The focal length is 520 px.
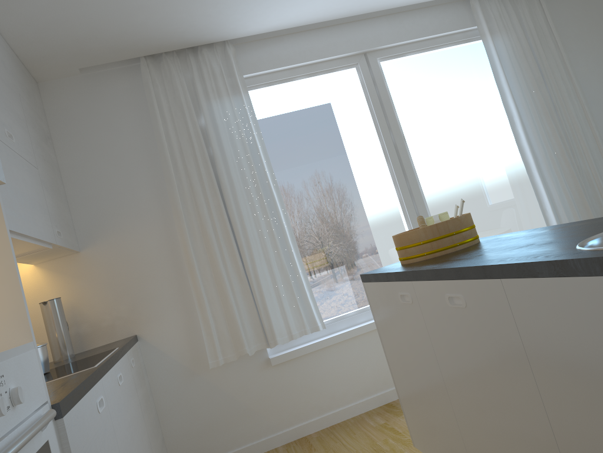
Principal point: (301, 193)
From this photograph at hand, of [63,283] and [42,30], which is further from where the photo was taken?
[63,283]

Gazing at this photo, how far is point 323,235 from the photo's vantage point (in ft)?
12.3

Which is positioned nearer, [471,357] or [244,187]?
[471,357]

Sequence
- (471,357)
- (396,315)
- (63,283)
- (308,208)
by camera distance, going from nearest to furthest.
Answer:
(471,357) → (396,315) → (63,283) → (308,208)

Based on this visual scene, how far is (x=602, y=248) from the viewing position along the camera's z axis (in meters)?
1.15

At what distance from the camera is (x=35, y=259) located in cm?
303

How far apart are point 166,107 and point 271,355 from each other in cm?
181

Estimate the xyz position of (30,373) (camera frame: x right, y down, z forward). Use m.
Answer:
(-0.66, 0.44, 1.27)

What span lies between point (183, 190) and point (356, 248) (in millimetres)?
1296

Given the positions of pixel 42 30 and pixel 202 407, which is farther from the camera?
pixel 202 407

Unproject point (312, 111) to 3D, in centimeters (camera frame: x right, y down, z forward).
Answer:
(9, -61, 389)

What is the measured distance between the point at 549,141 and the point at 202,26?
8.99 feet

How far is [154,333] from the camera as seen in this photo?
331 cm

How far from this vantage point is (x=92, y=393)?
1.75 metres

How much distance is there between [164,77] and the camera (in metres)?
3.56

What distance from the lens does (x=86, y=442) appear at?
1514 mm

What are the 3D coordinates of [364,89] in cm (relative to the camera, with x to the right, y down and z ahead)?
(49, -79, 400)

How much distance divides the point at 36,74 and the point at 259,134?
58.0 inches

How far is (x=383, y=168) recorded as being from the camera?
3929 mm

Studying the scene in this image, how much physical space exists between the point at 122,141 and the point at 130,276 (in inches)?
35.2

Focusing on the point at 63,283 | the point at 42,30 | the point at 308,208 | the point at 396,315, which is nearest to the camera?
the point at 396,315

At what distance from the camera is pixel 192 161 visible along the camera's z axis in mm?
3486

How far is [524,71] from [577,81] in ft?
1.60
